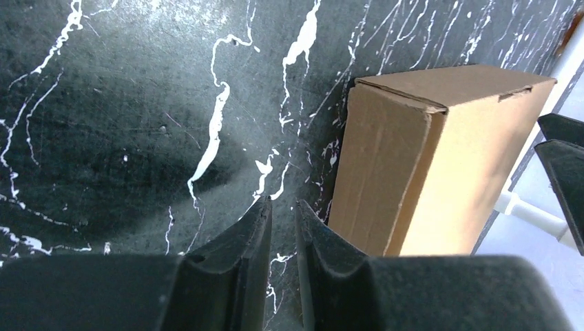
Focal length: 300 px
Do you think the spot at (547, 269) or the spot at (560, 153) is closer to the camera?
The spot at (560, 153).

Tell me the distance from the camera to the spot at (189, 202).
Approx. 5.8 inches.

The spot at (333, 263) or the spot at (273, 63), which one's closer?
The spot at (333, 263).

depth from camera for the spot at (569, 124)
Approx. 10.3 inches.

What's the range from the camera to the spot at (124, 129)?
Approx. 4.5 inches.

